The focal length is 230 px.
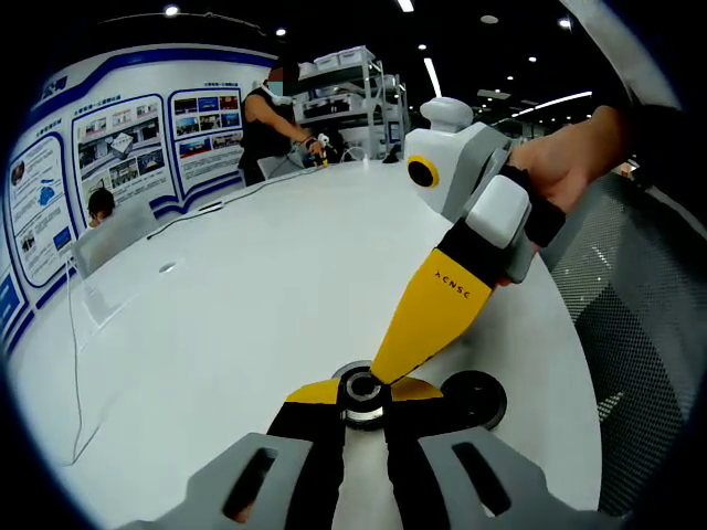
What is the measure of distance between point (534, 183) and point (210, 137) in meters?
2.578

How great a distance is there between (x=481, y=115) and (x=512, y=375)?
707.5cm

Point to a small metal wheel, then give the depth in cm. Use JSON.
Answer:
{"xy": [361, 387], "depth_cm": 11.8}

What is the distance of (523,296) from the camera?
0.626ft

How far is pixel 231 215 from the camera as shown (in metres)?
0.590

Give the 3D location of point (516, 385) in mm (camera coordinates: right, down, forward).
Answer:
(106, 78, 116)

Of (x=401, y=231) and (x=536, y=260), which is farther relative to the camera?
(x=401, y=231)

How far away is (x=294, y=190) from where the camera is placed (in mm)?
769

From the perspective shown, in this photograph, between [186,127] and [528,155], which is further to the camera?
[186,127]

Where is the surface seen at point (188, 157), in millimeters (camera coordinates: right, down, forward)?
(-1579, -1051, 1557)

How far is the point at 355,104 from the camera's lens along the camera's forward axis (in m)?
1.960

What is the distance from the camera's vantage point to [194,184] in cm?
172.4

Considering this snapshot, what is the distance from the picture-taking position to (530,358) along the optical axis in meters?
0.131

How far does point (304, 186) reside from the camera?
835 millimetres

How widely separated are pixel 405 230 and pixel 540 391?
0.291 meters

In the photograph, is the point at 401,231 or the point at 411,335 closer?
the point at 411,335

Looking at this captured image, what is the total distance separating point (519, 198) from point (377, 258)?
0.211 meters

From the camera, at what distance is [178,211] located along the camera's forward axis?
163.8 centimetres
